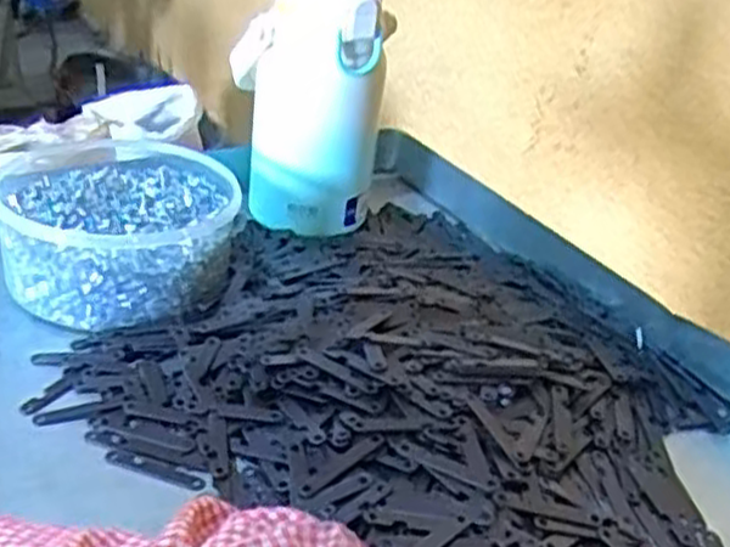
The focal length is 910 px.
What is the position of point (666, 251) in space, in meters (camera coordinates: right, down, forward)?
(0.485, -0.036, 1.490)

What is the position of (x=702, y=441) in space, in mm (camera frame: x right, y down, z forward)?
(184, 92, 506)

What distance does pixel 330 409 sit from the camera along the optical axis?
1.525ft

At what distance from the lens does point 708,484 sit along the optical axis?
472 millimetres

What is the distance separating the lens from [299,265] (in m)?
0.605

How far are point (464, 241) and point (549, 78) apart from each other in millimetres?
1060

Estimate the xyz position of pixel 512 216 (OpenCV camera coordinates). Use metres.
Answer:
(0.112, -0.043, 0.696)

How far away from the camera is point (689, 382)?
0.544m

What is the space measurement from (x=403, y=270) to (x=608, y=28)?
42.11 inches

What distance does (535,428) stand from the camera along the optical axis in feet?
1.515

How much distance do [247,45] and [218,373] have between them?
0.245m

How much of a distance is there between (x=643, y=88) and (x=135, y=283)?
1.171 meters

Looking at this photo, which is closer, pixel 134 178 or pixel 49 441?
pixel 49 441

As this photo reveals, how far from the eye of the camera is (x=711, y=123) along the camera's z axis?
1.411 meters

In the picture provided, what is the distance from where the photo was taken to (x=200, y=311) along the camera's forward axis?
544 millimetres

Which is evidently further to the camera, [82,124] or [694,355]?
[82,124]

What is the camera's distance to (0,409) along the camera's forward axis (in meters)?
0.472

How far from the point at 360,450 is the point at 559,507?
0.312 ft

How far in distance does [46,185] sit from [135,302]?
0.355 ft

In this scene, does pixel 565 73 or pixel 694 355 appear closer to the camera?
pixel 694 355

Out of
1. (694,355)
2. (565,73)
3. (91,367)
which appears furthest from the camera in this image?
(565,73)

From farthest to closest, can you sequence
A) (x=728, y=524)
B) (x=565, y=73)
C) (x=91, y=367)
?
(x=565, y=73) → (x=91, y=367) → (x=728, y=524)

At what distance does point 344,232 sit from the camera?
0.676 m
